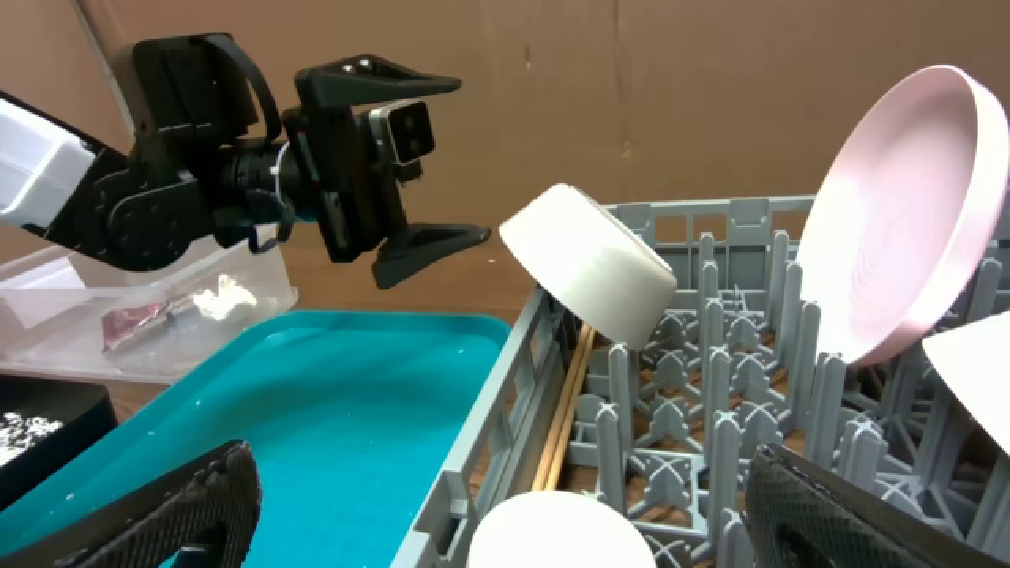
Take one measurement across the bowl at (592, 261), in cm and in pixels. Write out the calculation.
True size ≈ 10.3 cm
Edge pixels: (524, 207), (659, 319)
Size in the image = √((659 − 524)² + (319 − 207)²) = 175 px
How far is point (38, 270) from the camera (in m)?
0.598
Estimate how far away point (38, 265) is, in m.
0.600
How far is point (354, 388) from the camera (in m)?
0.446
